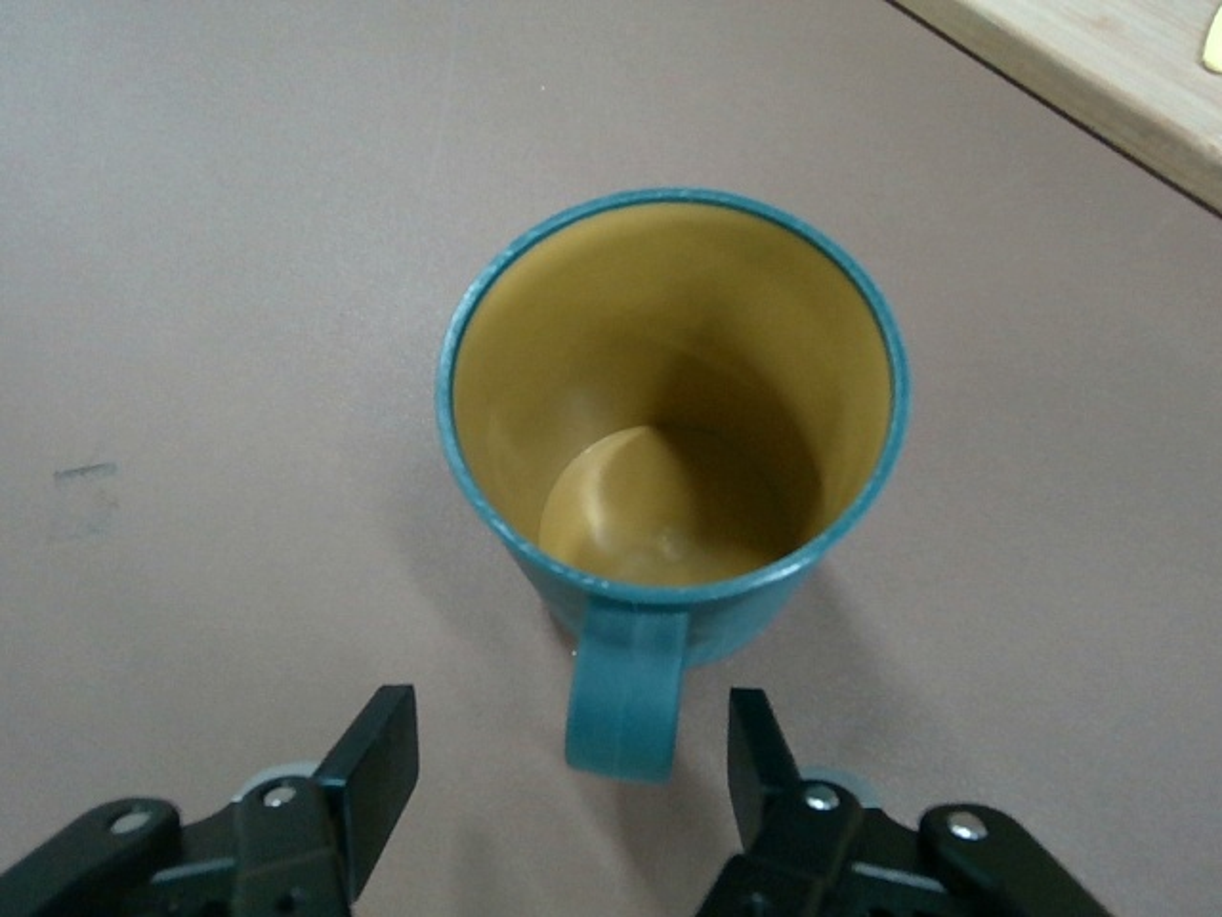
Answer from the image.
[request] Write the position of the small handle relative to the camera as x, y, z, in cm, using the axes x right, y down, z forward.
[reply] (0.2, 2.9, 11.8)
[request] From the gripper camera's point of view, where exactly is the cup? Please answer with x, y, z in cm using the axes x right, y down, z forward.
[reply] (1.5, -2.5, 20.1)
